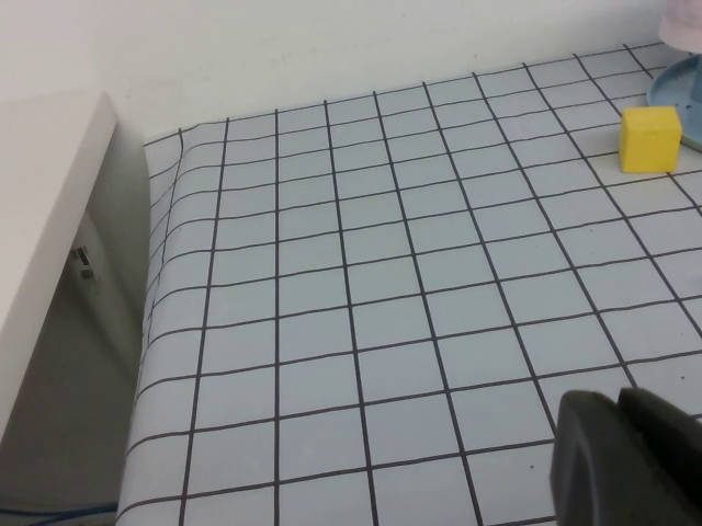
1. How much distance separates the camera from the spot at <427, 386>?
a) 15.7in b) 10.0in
a) 15.7in
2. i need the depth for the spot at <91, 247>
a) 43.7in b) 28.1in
b) 28.1in
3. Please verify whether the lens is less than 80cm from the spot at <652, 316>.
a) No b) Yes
b) Yes
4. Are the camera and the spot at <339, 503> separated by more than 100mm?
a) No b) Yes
b) Yes
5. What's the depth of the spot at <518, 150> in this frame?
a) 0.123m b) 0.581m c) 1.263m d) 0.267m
b) 0.581m
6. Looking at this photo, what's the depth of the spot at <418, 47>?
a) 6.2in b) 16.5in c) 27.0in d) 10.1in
c) 27.0in
